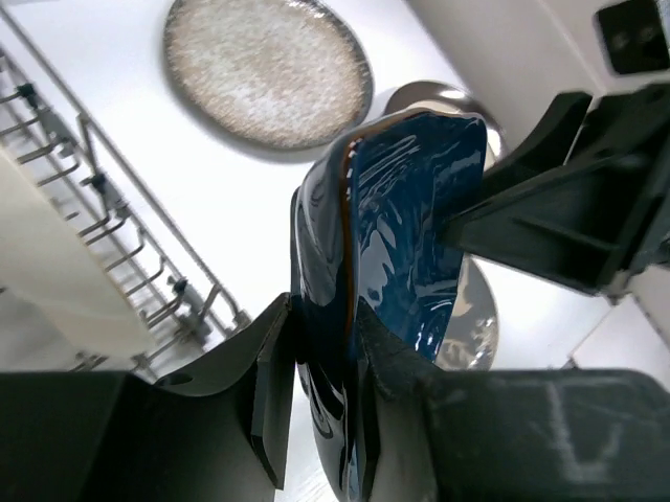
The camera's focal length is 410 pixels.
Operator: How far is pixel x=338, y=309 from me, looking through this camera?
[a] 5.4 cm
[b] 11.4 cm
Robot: b
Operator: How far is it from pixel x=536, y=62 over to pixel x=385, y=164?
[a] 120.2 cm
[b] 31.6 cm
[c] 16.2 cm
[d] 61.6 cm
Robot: d
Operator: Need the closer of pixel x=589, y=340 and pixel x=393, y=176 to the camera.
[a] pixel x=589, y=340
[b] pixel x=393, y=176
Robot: b
